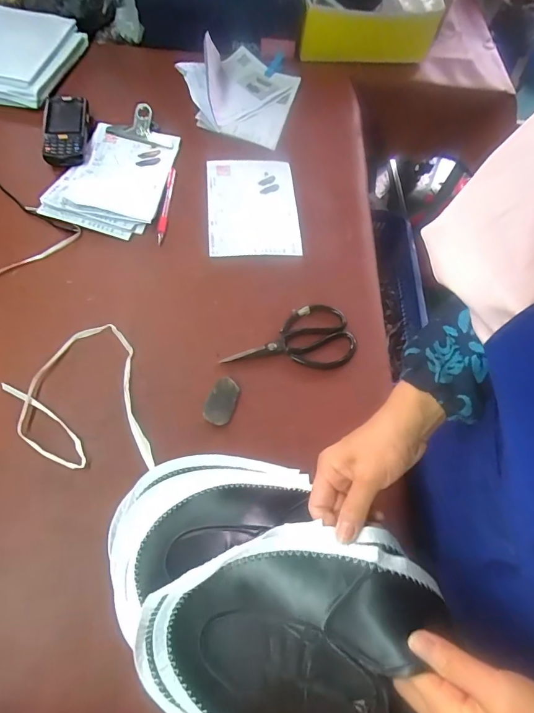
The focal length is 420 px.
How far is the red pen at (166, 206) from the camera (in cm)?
69.7
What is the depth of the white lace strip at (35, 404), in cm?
53.6
